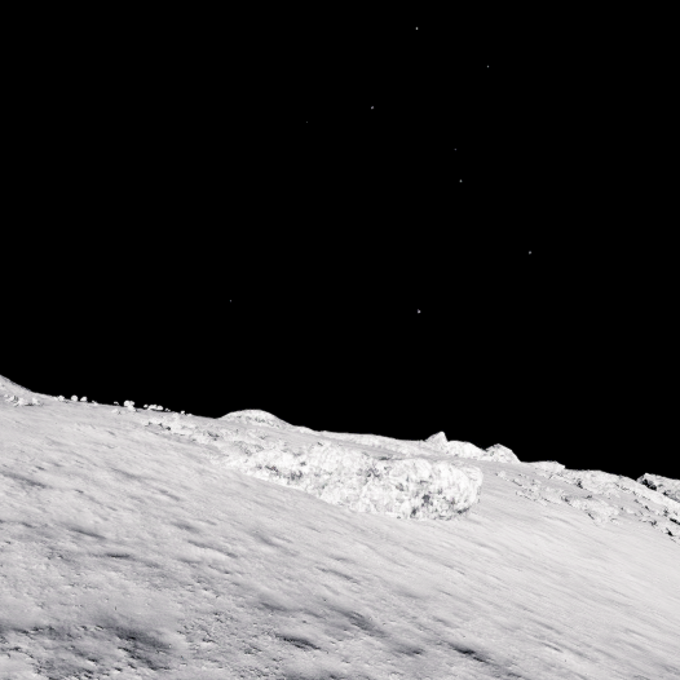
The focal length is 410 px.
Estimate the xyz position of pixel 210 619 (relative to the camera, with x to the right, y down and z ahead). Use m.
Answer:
(-2.00, 4.41, 6.24)

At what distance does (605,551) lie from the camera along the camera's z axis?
20.0 metres

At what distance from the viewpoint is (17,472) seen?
36.7 ft

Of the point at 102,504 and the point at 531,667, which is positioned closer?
the point at 531,667

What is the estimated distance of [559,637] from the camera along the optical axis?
9.57 meters

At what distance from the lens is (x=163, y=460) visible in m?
16.4

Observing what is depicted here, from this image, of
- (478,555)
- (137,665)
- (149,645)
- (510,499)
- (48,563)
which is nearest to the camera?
(137,665)

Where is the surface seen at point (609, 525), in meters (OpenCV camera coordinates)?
(17.39, 12.17, 24.88)

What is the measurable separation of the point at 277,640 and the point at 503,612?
723 centimetres

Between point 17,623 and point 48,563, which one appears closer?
point 17,623

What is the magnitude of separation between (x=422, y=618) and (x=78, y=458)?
11989 millimetres

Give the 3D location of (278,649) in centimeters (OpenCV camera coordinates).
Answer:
(-90, 464, 586)

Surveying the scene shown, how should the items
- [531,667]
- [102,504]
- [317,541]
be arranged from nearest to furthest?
[531,667], [102,504], [317,541]

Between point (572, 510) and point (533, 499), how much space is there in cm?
310

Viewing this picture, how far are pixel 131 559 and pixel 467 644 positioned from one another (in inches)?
271

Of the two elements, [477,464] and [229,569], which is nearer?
[229,569]

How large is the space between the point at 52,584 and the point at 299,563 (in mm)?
5287

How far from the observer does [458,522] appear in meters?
18.3

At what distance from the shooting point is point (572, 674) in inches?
308

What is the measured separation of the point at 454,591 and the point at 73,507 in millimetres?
9908

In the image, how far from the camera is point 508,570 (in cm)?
1423

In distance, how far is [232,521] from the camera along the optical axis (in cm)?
1166

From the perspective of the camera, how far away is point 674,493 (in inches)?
2575
